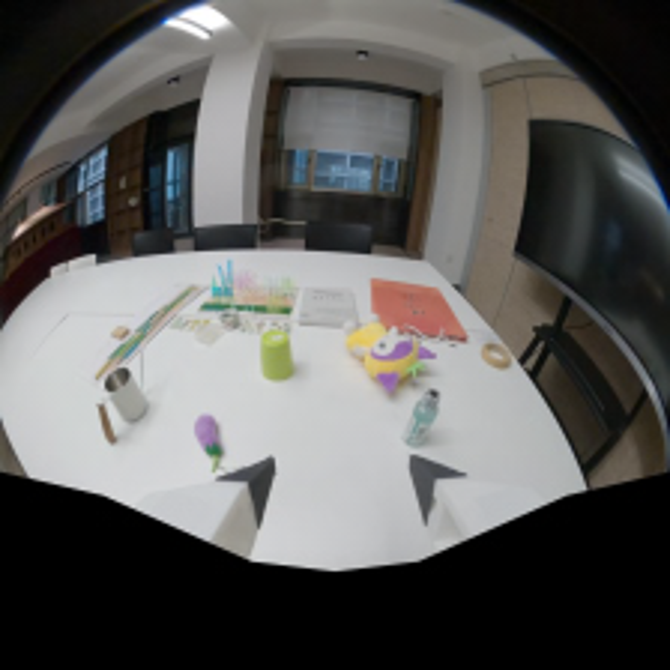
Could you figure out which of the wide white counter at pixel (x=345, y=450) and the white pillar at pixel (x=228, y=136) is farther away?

white pillar

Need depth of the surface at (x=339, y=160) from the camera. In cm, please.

401

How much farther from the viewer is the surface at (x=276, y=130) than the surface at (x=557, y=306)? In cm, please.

192

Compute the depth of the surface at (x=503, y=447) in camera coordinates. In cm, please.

41

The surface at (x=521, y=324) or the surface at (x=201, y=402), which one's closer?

surface at (x=201, y=402)

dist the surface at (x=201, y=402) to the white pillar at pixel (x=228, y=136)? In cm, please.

284

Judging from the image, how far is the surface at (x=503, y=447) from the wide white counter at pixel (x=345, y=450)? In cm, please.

32

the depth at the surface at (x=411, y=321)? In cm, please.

78

